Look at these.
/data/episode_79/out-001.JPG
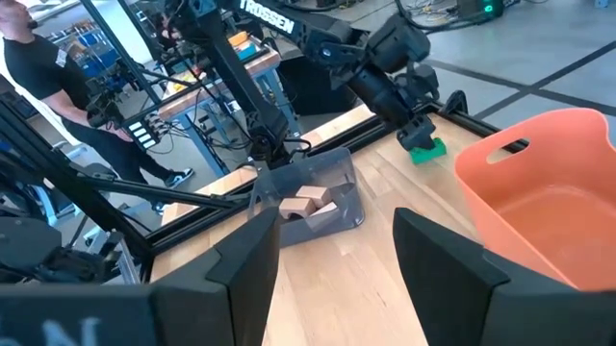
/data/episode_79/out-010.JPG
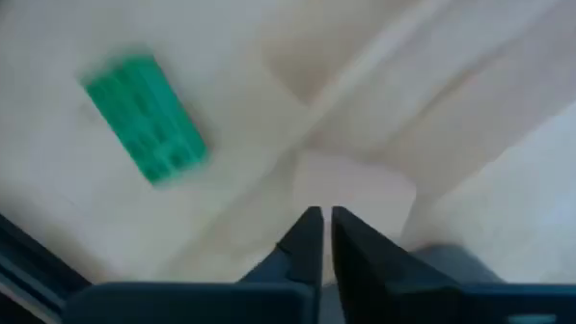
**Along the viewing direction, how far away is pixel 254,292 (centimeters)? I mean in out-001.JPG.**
Approx. 8.0 centimeters.

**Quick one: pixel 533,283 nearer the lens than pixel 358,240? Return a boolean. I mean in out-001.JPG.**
True

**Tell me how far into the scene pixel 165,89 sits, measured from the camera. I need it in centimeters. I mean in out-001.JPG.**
Approx. 200.6 centimeters.

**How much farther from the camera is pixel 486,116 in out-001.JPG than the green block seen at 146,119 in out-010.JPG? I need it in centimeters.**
175.5 centimeters.

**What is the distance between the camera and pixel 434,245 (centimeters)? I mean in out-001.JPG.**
Approx. 7.6 centimeters.

